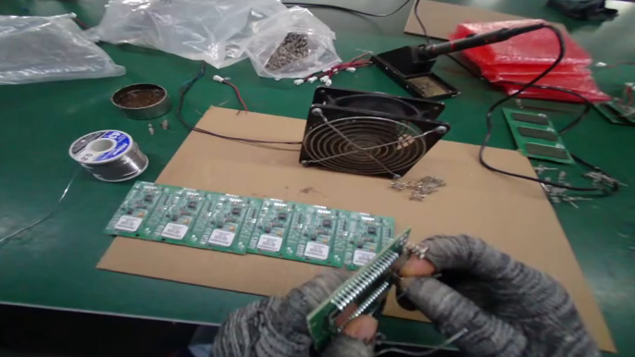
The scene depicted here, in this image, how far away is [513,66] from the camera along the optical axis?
0.459 m

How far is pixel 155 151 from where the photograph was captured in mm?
334

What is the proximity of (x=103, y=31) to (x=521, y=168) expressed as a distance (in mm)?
693

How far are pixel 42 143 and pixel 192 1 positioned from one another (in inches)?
12.30

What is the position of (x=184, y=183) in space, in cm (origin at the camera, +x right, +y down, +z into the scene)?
(-14.3, 0.5, 30.4)

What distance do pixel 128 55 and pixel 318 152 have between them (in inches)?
18.46

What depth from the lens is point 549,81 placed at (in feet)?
1.552

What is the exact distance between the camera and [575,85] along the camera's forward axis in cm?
47.4

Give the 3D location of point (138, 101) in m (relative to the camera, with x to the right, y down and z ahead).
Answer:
(-0.244, -0.139, 0.363)

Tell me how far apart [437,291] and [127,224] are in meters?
0.261

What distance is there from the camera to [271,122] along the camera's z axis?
37.4cm

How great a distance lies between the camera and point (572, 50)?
0.477m

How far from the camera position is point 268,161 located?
32.9 centimetres

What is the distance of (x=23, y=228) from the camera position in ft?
0.892

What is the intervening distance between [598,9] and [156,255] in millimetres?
1246

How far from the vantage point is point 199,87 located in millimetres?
408

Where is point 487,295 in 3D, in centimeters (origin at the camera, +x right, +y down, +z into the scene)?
(8.5, 7.6, 16.1)
